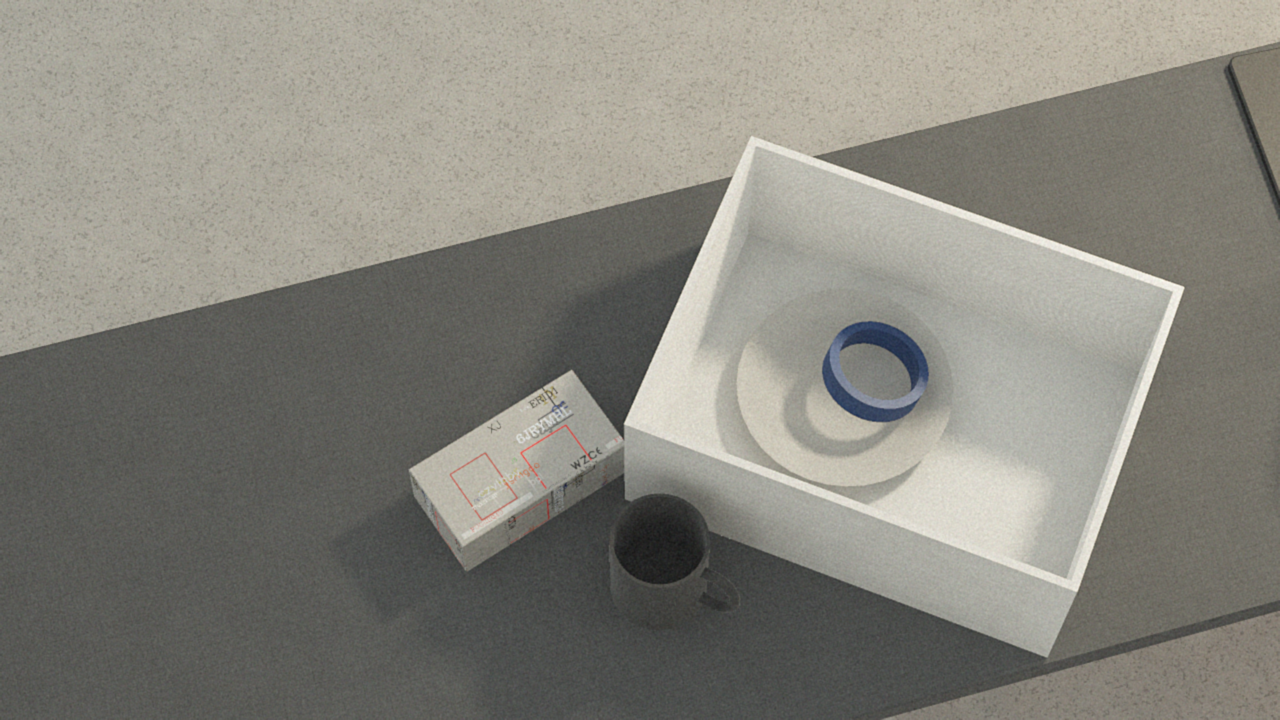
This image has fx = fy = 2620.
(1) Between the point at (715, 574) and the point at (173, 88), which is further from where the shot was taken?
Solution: the point at (173, 88)
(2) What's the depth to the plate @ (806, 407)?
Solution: 2.39 m
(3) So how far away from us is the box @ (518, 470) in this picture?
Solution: 2.30 m
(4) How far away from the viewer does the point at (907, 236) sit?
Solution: 2.36 m
